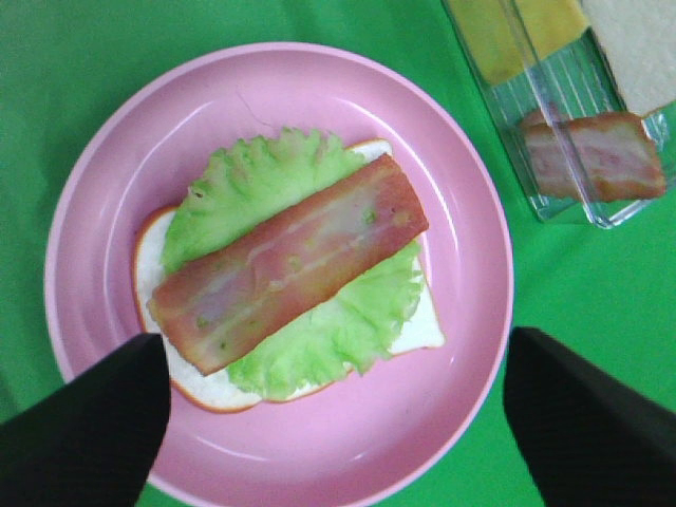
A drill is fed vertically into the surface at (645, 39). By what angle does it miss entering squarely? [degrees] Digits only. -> 78
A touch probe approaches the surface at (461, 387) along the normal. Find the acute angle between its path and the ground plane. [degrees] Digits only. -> 28
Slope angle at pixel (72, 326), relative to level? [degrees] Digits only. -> 53
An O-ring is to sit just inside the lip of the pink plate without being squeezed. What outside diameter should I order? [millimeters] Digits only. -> 195
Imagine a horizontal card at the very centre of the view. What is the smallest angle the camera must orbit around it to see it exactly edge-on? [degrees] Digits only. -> 69
